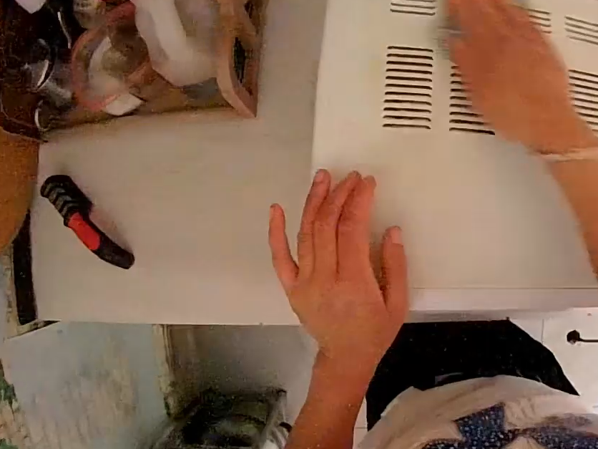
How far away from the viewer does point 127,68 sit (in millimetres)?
613

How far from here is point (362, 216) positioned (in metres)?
0.315

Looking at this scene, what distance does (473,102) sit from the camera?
1.083ft

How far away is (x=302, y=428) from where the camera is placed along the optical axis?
0.355 m

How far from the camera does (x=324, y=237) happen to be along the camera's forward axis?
0.317 meters
